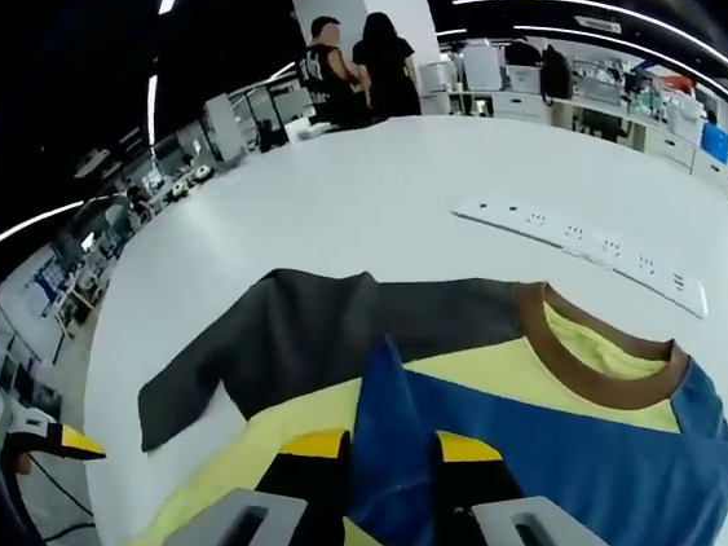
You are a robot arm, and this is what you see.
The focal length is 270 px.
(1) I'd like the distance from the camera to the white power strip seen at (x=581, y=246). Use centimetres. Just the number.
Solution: 20.1
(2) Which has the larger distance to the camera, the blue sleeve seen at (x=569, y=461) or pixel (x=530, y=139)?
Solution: pixel (x=530, y=139)
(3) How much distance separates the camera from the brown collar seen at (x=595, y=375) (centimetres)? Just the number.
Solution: 11.1
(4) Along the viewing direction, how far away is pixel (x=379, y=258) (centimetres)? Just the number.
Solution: 26.2
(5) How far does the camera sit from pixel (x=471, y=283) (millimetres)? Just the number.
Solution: 199
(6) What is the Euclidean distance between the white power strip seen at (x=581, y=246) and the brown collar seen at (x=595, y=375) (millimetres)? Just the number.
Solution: 144
